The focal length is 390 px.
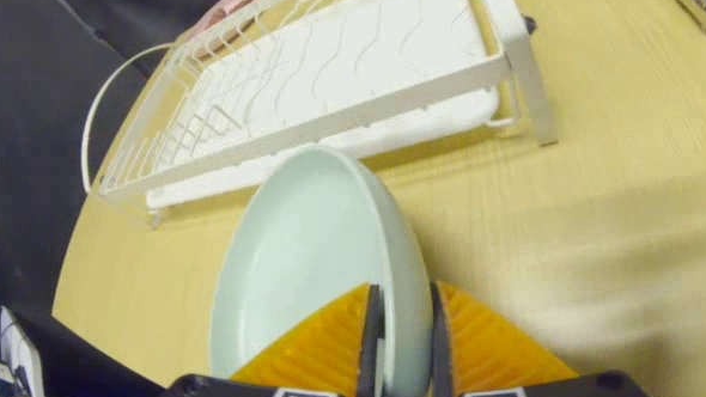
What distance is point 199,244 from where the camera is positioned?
332mm

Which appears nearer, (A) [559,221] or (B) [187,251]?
(A) [559,221]

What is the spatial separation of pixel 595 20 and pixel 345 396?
321 mm

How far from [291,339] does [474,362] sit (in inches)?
2.14

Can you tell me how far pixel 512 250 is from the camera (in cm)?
18.3

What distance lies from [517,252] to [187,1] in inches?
37.93

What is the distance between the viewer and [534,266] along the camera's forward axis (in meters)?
0.172

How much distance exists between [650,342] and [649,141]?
0.417ft

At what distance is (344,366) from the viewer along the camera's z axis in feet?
0.324

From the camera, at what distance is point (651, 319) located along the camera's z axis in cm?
12.5

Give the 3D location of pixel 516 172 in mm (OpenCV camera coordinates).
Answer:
(92, -15, 205)

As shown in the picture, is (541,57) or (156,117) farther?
(156,117)

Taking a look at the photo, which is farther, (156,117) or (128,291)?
(156,117)

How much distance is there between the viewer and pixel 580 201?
175 millimetres

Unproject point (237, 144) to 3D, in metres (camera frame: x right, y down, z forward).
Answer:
(-0.070, -0.035, 0.222)

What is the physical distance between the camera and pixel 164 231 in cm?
37.5

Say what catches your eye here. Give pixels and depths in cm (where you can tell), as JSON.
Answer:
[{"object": "white dish rack", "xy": [347, 57], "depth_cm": 34.5}, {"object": "pale green plate", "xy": [311, 258]}]

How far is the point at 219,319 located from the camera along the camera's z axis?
0.783ft
